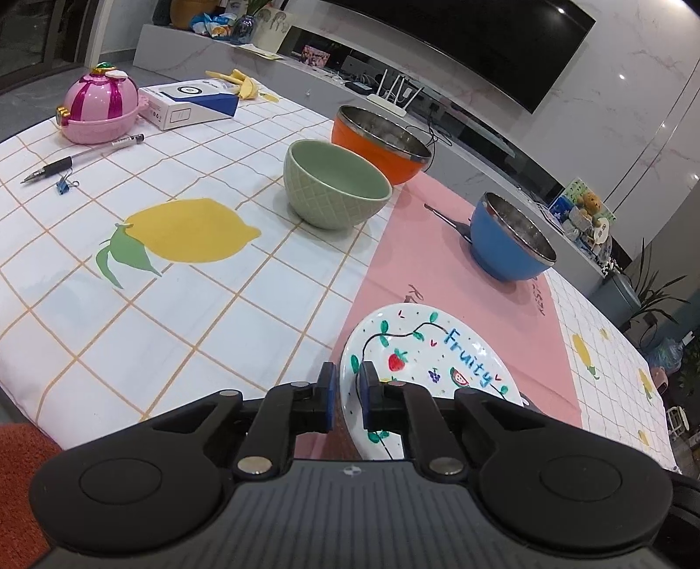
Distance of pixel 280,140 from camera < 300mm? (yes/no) No.
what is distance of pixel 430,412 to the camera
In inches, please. 3.4in.
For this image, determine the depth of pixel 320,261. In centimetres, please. 25.2cm.
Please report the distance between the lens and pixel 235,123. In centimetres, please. 35.5cm.
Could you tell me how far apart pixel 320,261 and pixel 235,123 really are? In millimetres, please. 248mm.
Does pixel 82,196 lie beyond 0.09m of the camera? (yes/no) Yes.
